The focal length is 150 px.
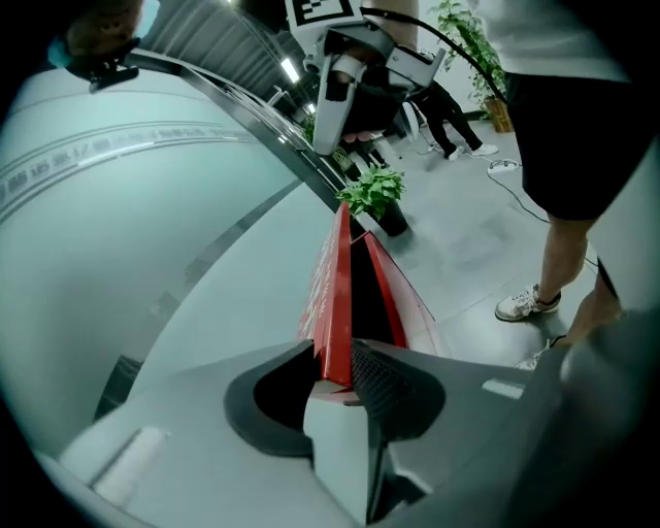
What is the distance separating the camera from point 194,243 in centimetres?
30.4

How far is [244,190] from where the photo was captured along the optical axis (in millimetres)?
567

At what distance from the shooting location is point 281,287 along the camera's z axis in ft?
1.463

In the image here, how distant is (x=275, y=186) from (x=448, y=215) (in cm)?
120.4

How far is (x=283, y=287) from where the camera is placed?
0.451 m

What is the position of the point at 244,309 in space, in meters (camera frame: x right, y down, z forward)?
(-0.196, 0.109, 0.321)

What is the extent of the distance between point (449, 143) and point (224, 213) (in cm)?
218.4

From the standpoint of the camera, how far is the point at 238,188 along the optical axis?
54.3cm

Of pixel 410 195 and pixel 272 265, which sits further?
pixel 410 195

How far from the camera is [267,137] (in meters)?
1.010

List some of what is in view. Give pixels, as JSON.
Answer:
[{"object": "lid", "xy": [332, 299]}]

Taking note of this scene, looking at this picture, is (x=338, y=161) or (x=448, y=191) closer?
(x=448, y=191)

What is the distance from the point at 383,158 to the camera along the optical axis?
265.1 cm

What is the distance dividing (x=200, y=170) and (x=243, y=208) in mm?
227

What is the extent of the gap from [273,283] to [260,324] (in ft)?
0.436

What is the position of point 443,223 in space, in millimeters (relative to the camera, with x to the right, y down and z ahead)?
(816, -283, 955)

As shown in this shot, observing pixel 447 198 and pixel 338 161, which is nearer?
pixel 447 198

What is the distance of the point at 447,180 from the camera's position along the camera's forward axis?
3.970 ft
